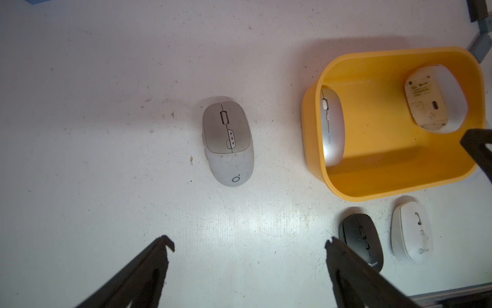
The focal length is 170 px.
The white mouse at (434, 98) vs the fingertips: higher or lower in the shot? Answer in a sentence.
In the shot, the white mouse at (434, 98) appears higher than the fingertips.
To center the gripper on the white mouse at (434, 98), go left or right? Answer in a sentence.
For alignment with the white mouse at (434, 98), the direction of travel is right.
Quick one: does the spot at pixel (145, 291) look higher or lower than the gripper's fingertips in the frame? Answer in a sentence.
In the frame, the spot at pixel (145, 291) appears lower than the gripper's fingertips.
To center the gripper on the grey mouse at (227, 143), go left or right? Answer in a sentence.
For alignment with the grey mouse at (227, 143), the direction of travel is left.
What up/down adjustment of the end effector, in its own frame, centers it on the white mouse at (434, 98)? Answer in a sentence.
The up/down offset of the white mouse at (434, 98) from the tool axis, in the gripper's frame, is 4.1 centimeters up.
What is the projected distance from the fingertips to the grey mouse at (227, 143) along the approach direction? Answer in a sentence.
Depth-wise, along the approach, the grey mouse at (227, 143) lies in front of the fingers by 13.1 centimeters.
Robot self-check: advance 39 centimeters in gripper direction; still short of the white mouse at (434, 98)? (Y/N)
N
